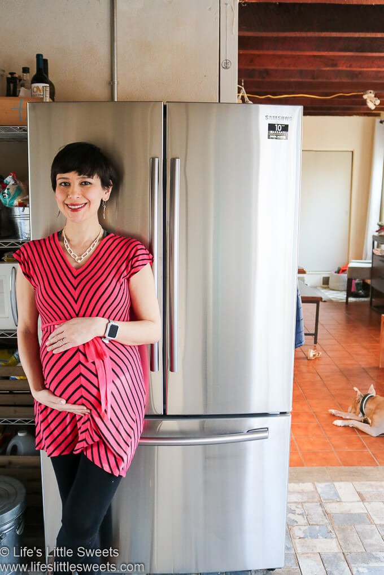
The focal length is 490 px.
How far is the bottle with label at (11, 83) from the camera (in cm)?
215.0
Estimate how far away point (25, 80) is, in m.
2.117
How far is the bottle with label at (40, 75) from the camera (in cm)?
201.4
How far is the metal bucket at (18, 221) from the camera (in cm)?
206.6
